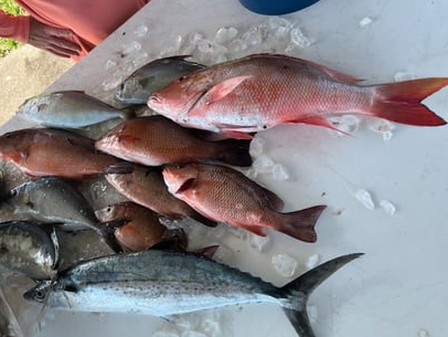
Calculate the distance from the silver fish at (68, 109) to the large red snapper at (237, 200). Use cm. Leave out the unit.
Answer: 38.7
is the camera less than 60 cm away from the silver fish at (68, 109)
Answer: No
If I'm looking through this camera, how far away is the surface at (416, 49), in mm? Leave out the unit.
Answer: 1356
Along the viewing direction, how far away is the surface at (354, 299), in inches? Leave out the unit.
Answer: 48.3
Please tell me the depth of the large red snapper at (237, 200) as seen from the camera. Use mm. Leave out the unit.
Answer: 1262
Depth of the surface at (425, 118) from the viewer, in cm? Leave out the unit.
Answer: 121.8
